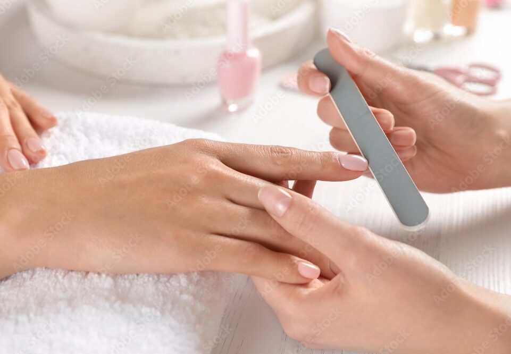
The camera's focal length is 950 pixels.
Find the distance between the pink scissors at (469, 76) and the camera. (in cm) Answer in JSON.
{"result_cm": 73.4}

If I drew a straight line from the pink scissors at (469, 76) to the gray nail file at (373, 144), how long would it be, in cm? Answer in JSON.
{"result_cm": 24.2}

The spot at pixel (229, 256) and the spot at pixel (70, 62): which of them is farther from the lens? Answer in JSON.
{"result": "spot at pixel (70, 62)"}

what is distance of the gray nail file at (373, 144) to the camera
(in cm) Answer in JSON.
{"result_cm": 52.2}

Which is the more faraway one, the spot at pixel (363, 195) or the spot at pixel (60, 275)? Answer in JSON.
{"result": "spot at pixel (363, 195)"}

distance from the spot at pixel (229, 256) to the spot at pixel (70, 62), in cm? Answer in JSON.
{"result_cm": 32.5}

